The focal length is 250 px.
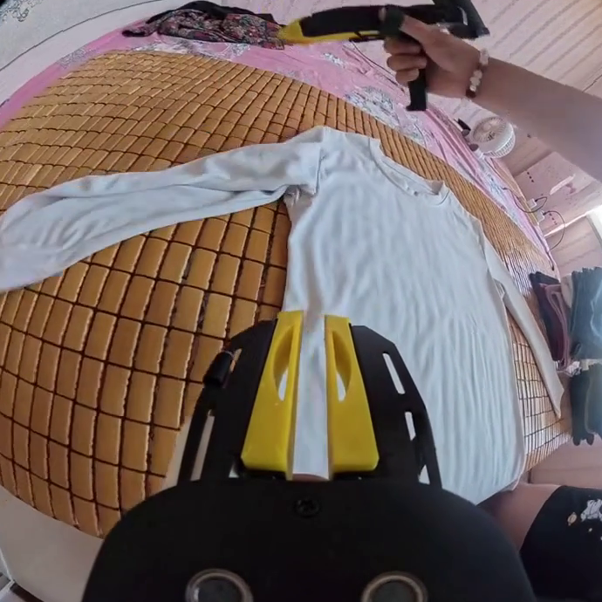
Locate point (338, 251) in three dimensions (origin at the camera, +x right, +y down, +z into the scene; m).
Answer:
(0.041, -0.055, 0.268)

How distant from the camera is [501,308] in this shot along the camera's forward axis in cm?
38.2

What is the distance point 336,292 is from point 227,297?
0.107 m

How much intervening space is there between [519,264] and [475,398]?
556 millimetres

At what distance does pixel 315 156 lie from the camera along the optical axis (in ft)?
0.988

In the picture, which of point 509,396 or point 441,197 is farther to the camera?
point 441,197

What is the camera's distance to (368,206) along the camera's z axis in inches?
12.82

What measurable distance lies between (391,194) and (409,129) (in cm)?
44.5

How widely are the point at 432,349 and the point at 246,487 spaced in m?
0.288

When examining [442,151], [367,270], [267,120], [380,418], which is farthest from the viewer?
[442,151]

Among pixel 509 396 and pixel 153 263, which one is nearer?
pixel 153 263

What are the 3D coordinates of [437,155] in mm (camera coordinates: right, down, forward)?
(393, -433, 583)

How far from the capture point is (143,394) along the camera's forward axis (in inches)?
6.18

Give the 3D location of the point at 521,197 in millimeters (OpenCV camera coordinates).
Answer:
(1238, -611, 978)

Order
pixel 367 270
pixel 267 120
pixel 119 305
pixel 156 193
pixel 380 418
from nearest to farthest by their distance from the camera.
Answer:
pixel 380 418 < pixel 119 305 < pixel 156 193 < pixel 367 270 < pixel 267 120

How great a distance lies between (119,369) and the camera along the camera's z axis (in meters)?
0.156

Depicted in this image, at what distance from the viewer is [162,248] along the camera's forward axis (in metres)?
0.202

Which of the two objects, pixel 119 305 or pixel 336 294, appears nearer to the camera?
pixel 119 305

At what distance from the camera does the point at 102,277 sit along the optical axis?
0.173 m

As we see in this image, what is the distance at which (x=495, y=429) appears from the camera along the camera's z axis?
27.1cm

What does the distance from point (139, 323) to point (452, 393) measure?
0.349 meters

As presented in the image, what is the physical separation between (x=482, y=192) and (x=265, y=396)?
925mm

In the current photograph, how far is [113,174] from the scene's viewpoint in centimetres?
19.9
